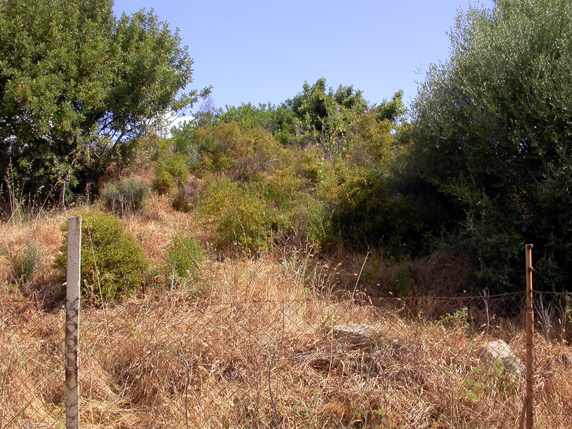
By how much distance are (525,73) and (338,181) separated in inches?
186

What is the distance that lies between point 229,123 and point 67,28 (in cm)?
521

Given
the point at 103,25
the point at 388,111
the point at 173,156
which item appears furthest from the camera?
the point at 388,111

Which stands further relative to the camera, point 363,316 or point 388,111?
point 388,111

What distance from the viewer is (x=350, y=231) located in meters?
8.33

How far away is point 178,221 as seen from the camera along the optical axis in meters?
9.83

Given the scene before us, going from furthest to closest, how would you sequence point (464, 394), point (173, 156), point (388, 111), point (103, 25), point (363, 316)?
1. point (388, 111)
2. point (173, 156)
3. point (103, 25)
4. point (363, 316)
5. point (464, 394)

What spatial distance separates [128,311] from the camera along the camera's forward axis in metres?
5.04

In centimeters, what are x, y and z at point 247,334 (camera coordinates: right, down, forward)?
(-36, 113, 409)

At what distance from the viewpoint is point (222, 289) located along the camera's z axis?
5559mm

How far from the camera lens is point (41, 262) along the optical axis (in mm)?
6598

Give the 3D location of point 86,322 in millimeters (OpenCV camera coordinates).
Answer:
(-2180, 1179, 4758)

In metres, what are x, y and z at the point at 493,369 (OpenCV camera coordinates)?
(1.76, 1.32, 3.69)

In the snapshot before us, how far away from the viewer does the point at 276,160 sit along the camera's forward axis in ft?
40.4

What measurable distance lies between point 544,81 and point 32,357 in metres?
6.66

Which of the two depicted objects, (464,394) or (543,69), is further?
(543,69)

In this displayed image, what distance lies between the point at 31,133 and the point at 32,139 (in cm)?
31

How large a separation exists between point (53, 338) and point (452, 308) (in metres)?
4.87

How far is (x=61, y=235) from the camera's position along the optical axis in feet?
26.0

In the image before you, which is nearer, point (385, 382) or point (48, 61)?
point (385, 382)

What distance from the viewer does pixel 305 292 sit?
5.68 meters

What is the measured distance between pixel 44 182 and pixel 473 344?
30.2 ft

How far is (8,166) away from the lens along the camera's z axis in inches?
375
